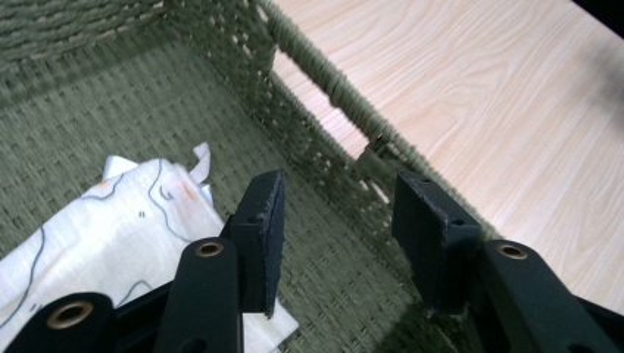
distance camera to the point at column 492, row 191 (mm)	297
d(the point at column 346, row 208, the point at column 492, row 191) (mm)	157
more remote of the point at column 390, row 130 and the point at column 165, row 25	point at column 165, row 25
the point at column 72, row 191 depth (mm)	219
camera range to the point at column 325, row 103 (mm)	298
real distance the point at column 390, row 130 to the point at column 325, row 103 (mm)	157
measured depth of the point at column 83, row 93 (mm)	249
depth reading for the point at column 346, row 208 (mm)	234
